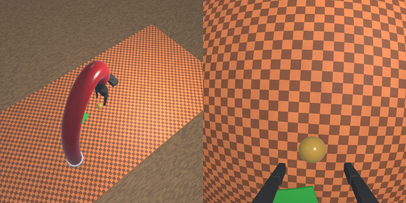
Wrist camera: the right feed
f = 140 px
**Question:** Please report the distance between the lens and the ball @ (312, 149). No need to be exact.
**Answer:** ~178 mm

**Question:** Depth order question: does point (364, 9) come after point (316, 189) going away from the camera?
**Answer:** no

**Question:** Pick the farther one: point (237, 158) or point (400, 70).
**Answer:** point (237, 158)

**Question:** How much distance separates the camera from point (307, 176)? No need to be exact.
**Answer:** ~222 mm

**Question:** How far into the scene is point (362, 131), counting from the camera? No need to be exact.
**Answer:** ~207 mm

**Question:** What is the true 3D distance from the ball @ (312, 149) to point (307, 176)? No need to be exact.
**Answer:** ~80 mm

